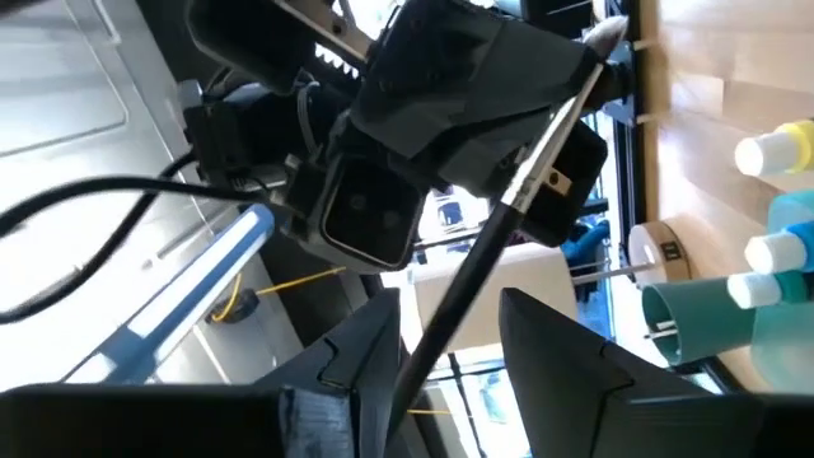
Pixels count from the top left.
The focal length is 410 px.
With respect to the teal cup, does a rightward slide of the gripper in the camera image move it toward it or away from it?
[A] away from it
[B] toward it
[B] toward it
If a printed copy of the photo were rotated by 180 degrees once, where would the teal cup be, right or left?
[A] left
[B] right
[A] left
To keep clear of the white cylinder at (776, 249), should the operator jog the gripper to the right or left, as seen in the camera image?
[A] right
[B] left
[B] left
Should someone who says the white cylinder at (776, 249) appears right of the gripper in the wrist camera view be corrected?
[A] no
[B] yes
[A] no
